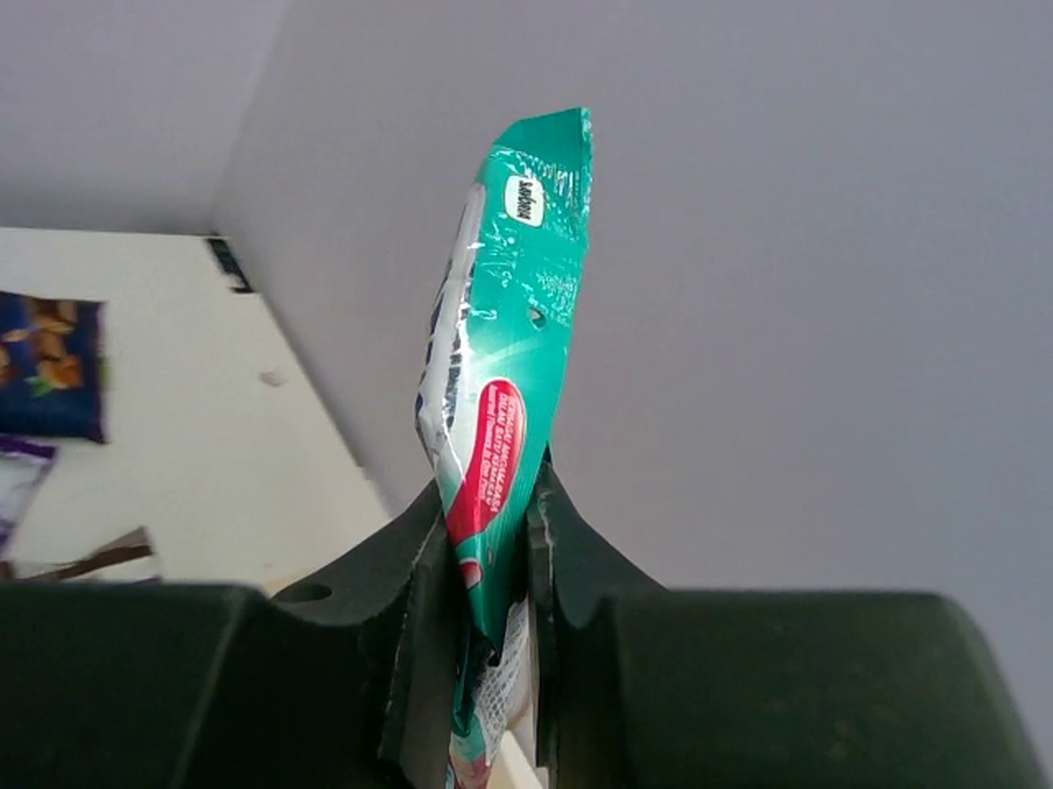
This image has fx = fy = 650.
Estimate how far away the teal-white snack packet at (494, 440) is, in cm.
12.3
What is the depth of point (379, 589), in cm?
7.6
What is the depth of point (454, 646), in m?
0.109
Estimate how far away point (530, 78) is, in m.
0.607
